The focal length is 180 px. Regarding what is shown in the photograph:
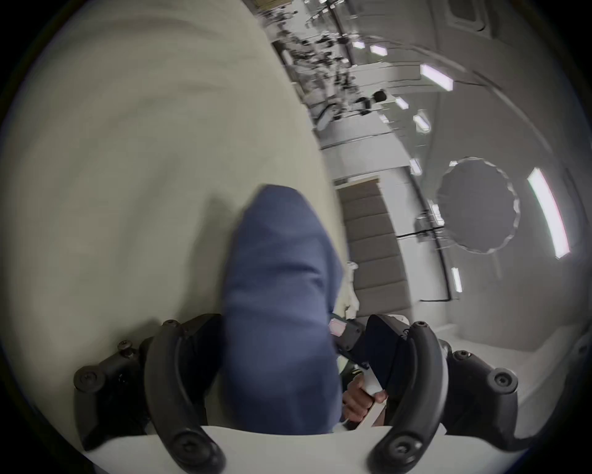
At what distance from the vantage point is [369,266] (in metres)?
1.014

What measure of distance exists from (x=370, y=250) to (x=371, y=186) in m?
0.538

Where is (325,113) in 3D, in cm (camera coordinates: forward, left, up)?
(212.5, -42.6, 182.6)

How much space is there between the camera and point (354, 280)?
1.014 meters

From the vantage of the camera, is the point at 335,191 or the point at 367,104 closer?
the point at 335,191

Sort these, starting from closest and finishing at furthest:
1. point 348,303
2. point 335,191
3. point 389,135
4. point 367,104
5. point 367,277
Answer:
point 348,303 < point 367,277 < point 335,191 < point 367,104 < point 389,135

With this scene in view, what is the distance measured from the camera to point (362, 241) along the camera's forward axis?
109.6 centimetres

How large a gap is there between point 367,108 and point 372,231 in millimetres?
1965

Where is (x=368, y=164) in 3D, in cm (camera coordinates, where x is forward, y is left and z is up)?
(273.7, -127.4, 129.7)

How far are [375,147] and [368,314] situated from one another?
3116mm

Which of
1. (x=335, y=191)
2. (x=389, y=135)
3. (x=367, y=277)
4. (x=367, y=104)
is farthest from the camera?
(x=389, y=135)

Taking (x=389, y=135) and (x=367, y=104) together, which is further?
(x=389, y=135)

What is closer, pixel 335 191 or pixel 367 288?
pixel 367 288

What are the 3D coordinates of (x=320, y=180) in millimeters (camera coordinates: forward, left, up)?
(688, -100, 233)

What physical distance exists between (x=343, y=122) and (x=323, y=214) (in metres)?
4.096

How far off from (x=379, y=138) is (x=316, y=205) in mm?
3500

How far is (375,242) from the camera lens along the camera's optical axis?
1060 millimetres

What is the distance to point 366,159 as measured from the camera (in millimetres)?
2811

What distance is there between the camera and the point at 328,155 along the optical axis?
3.191m

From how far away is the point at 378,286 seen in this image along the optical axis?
3.096ft

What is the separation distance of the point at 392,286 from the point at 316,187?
777mm

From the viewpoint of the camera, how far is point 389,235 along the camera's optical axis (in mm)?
1046

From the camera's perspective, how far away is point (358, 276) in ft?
3.324
